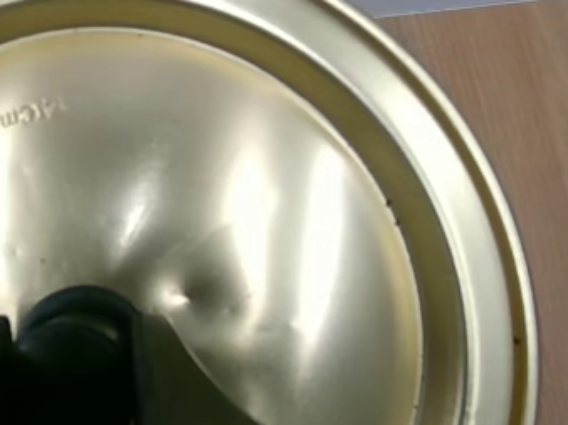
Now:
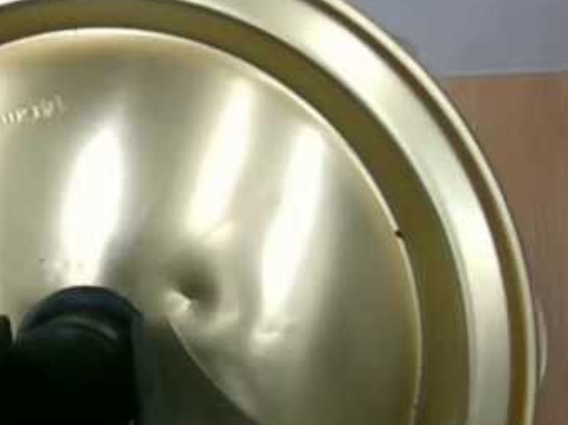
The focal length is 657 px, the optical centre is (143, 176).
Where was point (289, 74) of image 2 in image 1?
moved
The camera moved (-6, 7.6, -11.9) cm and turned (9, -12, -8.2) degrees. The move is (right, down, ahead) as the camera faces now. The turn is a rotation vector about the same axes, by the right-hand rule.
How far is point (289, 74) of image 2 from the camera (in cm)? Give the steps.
In image 1: it moved, so can't triangulate
Depth ≈ 14.5 cm
